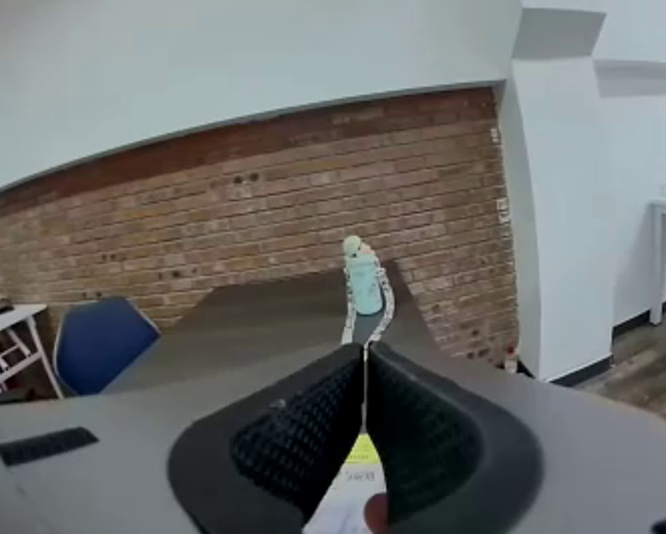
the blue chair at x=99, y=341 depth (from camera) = 119.2 centimetres
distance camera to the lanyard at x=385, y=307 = 93.3 centimetres
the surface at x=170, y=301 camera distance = 149.9 centimetres
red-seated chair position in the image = no red-seated chair in this image
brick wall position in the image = x=220, y=208
